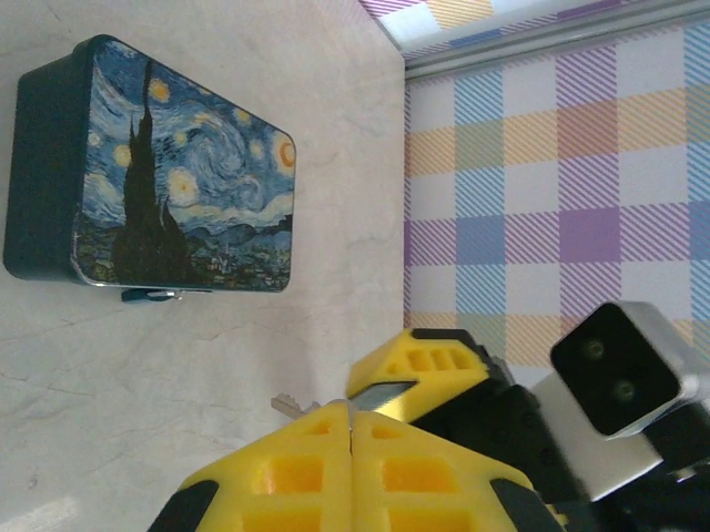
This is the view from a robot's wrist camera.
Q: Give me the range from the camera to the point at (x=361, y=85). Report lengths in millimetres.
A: 637
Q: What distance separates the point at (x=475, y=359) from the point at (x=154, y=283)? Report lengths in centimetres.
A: 17.5
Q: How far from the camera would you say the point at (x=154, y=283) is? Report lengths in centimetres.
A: 24.2
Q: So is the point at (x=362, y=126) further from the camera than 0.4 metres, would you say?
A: yes
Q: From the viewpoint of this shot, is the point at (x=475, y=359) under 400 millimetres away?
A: yes
